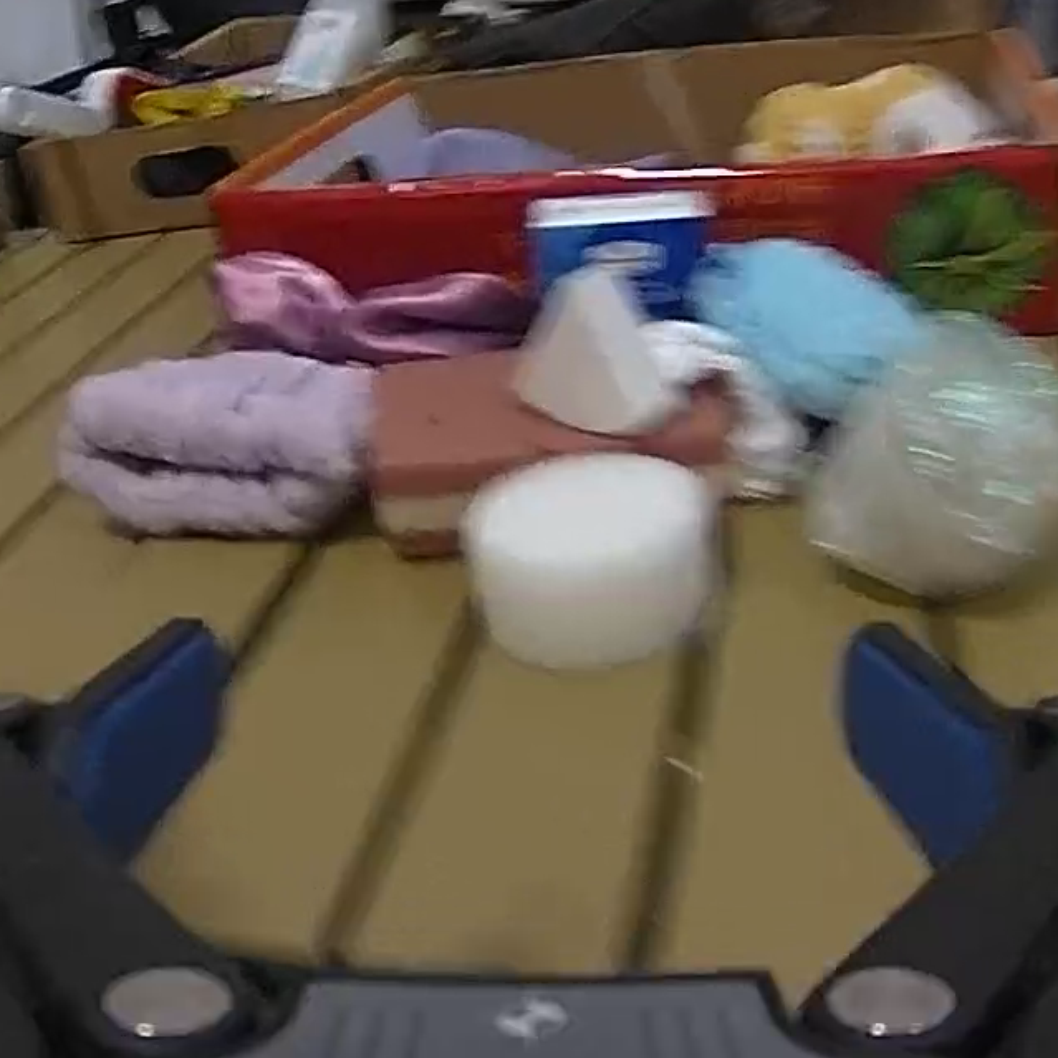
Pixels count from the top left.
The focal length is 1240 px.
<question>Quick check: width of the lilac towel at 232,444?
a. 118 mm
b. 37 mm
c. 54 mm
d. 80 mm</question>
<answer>c.</answer>
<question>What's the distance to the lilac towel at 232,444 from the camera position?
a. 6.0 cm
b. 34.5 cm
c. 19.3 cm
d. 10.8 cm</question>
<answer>b.</answer>
